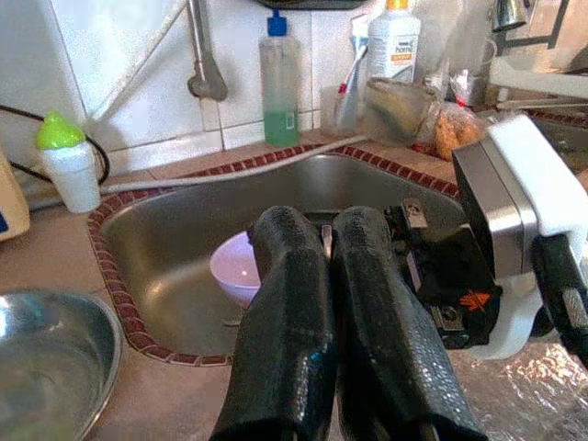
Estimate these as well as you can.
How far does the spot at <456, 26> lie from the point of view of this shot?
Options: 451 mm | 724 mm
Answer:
724 mm
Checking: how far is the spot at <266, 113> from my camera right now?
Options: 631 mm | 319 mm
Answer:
631 mm
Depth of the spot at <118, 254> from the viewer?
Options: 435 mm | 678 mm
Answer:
435 mm
